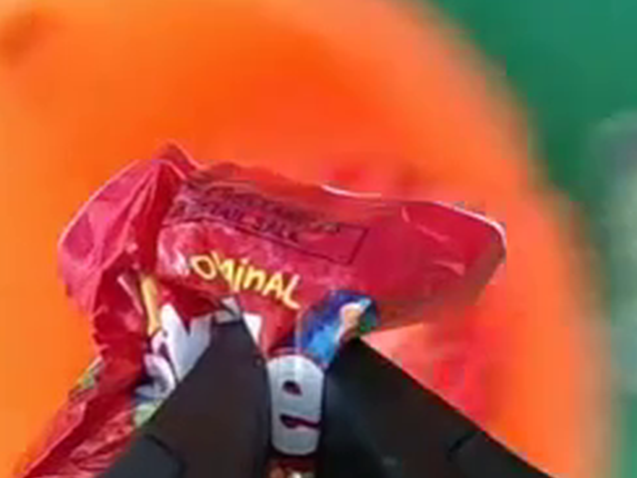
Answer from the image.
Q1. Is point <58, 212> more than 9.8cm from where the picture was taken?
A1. yes

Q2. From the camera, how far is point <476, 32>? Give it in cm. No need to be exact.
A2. 26cm.

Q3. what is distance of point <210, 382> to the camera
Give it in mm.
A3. It's 84mm away.

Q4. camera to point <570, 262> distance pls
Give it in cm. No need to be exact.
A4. Around 26cm.

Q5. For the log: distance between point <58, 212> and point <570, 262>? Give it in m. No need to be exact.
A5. Approximately 0.15m.

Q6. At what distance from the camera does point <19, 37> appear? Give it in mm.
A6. That's 195mm.

